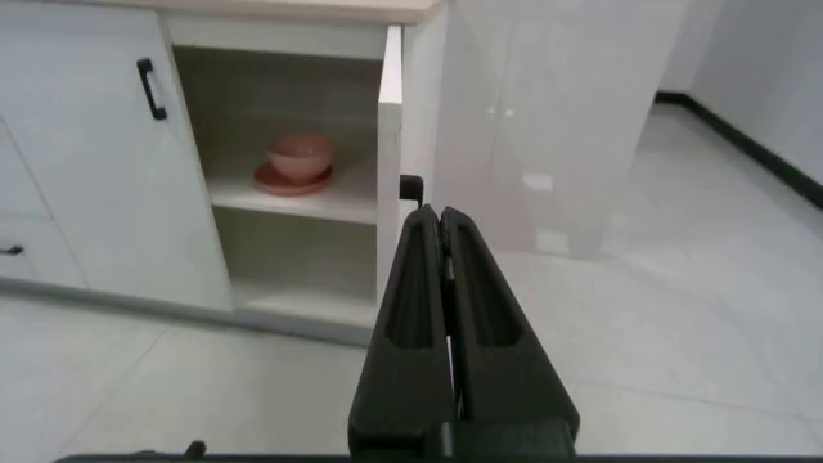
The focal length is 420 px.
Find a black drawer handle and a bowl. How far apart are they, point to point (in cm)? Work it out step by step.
Black drawer handle: pixel (7, 251), depth ≈ 102.6 cm
Bowl: pixel (296, 160), depth ≈ 86.6 cm
Gap in the image plane ≈ 79.6 cm
Depth gap = 102.6 - 86.6 = 16.0 cm
Straight-line distance = √(gap in the image plane² + depth gap²) = √(79.6² + 16.0²) = 81.2 cm
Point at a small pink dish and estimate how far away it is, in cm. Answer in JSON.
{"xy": [270, 180], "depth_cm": 89.9}
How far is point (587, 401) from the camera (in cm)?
97.7
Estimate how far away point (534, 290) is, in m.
1.25
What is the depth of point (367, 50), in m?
0.64
